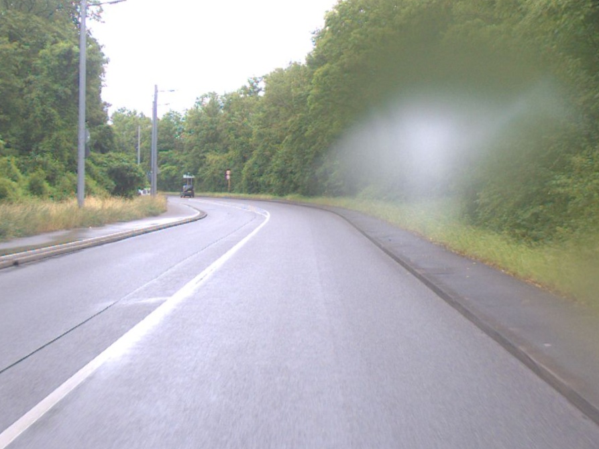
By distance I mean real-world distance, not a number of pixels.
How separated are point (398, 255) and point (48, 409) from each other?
15.4 metres

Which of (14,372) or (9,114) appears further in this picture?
(9,114)

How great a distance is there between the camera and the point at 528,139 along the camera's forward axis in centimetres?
2516

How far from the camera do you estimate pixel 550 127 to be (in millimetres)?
23984

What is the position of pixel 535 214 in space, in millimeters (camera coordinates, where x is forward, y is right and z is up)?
(25066, 5498, 230)

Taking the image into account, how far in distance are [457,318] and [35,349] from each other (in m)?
4.79

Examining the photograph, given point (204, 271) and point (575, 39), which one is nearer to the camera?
point (204, 271)

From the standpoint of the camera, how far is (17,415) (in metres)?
7.28

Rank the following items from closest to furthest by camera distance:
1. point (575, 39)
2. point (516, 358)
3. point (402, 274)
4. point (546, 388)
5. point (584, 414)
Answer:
point (584, 414) < point (546, 388) < point (516, 358) < point (402, 274) < point (575, 39)

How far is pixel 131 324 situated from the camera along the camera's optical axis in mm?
12302

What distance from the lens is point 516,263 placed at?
57.3 feet

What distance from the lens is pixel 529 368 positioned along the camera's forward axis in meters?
9.04

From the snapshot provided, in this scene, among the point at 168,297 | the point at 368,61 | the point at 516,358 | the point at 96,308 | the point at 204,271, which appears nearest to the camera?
the point at 516,358

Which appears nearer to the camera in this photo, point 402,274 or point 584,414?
point 584,414

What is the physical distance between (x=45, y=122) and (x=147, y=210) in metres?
8.51

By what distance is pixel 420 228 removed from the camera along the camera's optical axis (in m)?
31.6

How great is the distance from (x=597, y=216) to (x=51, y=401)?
13.8 metres

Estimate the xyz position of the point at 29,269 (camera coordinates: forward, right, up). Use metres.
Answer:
(20.11, -4.94, -0.79)

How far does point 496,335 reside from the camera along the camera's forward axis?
434 inches

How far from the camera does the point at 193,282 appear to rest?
17.5 m

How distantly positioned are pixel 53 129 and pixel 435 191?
875 inches

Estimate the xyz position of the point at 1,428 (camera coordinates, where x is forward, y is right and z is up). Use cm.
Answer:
(698, -189, -123)

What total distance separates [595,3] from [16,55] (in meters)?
49.6
